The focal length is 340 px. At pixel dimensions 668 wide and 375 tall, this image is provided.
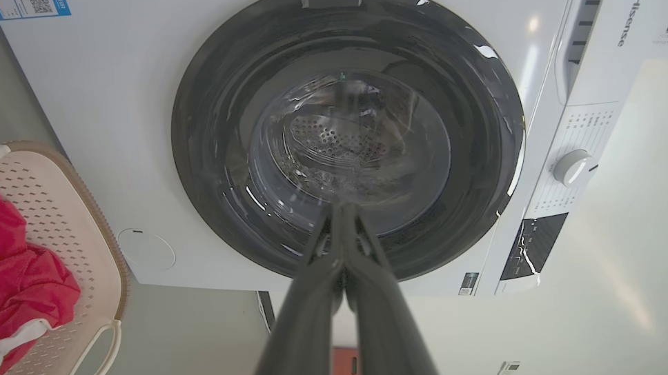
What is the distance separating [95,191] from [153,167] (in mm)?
140

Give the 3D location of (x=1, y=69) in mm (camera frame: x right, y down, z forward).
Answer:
(-477, -170, 480)

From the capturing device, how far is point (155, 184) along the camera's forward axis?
581 mm

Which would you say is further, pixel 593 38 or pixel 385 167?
pixel 385 167

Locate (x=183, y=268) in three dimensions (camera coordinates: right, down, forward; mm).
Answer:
(-305, 165, 699)

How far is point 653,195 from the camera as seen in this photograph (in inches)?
23.45

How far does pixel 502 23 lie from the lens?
15.66 inches

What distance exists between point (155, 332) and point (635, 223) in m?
1.123

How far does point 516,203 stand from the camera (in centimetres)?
55.0

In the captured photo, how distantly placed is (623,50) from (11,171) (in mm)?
804

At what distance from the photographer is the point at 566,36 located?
407mm

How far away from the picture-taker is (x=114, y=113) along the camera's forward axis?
0.514 m

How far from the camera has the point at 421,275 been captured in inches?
24.06

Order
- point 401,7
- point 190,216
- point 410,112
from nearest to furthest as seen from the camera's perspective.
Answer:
point 401,7 < point 410,112 < point 190,216

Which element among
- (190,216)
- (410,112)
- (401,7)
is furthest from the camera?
(190,216)

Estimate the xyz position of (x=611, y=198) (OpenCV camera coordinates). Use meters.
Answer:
(0.524, 0.020, 0.603)

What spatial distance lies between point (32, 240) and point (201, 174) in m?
0.261

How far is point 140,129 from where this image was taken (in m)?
0.523

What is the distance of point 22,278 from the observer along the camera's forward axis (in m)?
0.445

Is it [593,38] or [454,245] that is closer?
[593,38]

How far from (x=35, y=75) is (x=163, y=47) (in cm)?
21.9

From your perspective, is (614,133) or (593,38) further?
(614,133)

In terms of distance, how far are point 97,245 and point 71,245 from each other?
0.042m
